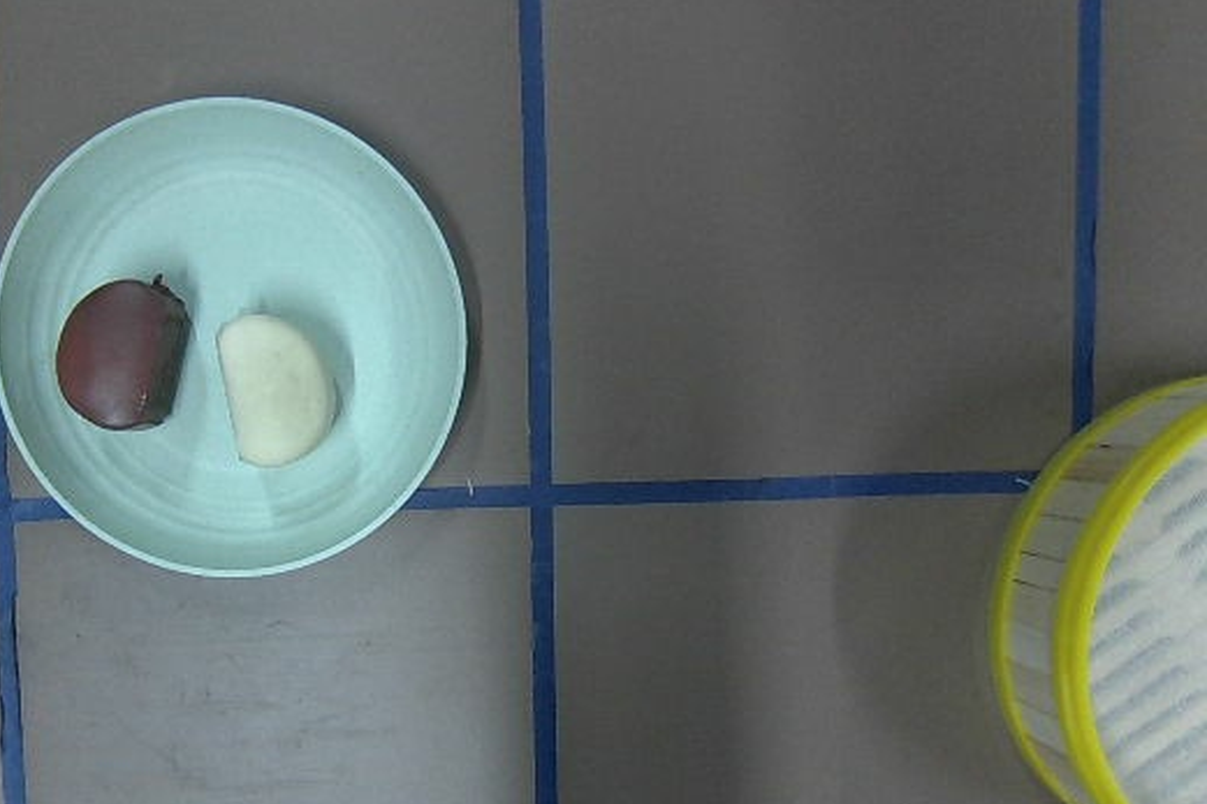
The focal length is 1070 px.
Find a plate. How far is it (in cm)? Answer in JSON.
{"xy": [242, 200], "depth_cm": 46.8}
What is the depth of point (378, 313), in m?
0.472
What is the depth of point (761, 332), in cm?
47.5
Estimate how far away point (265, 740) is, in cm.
48.8
